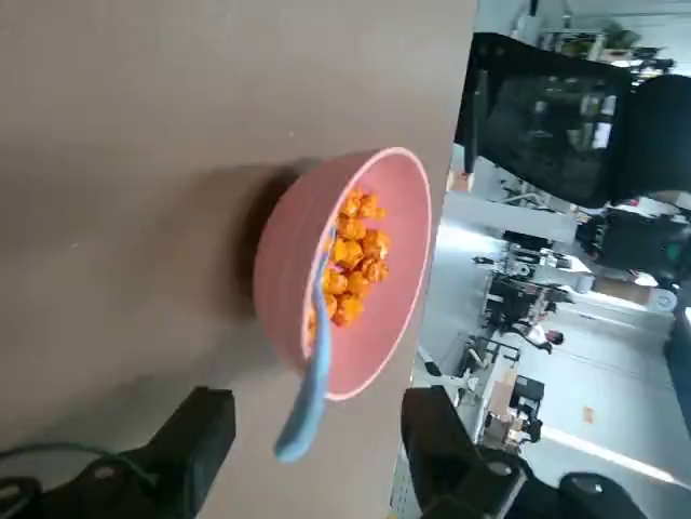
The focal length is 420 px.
front-most of the spot at pixel (651, 477), the spot at pixel (435, 169) ... the spot at pixel (435, 169)
the spot at pixel (358, 496) depth ... 50.1 cm
the spot at pixel (485, 332) vs the spot at pixel (338, 477) farther ... the spot at pixel (485, 332)
dist the spot at pixel (281, 348) to the spot at pixel (358, 496) ... 39.7 cm
the spot at pixel (281, 348) z distance from camera ... 19.0 cm
camera depth of the spot at pixel (433, 116) ... 39.8 cm
